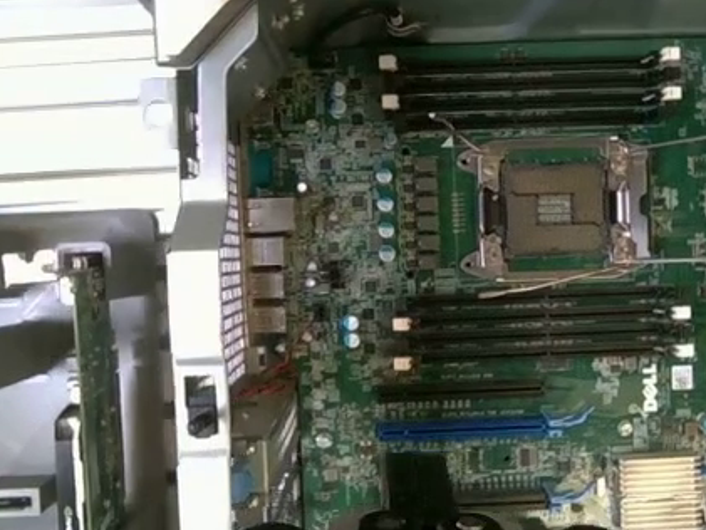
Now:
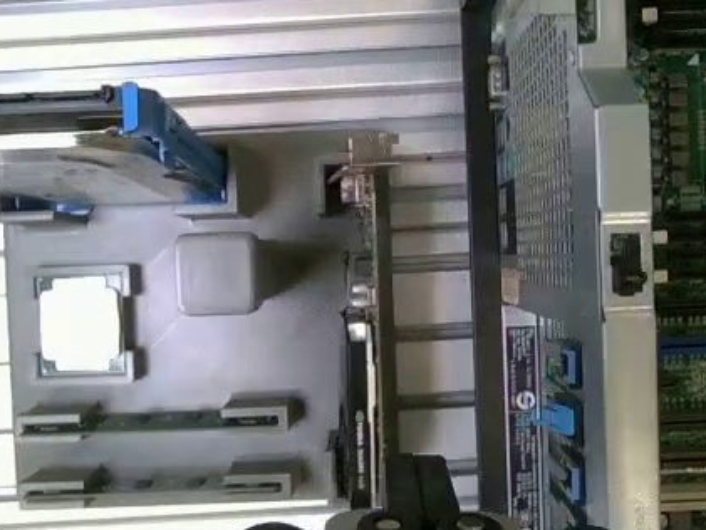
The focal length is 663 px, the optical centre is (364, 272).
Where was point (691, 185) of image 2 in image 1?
[445, 268]
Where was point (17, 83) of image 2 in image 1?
out of view
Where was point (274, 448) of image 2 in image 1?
[39, 525]
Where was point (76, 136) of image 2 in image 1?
out of view
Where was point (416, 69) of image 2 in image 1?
hidden
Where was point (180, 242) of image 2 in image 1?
out of view
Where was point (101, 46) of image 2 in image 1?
out of view
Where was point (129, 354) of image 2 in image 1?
out of view
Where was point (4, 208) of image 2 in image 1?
out of view
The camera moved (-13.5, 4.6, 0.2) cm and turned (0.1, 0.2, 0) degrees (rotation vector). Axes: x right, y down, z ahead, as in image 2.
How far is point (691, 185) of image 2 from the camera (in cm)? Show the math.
Same point in image 1: (445, 268)
Lens distortion: small
Corrected for the turn = (445, 268) rotated by (-0.1, -0.2, 0) degrees = (443, 269)
Shift in x = 443 - 691 = -248 px
Pixels from centre = 443 - 364 = 79 px
Depth = (focal length * move right - pixels from centre * move ahead) / shift = (663 * (-13.5) - 79 * 0.2) / (-248) = (-8950.5 - 15.8) / (-248) = -8966.3 / (-248) = 36.2 cm
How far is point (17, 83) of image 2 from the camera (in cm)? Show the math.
Same point in image 1: out of view, so can't triangulate
Depth ≈ 37.7 cm
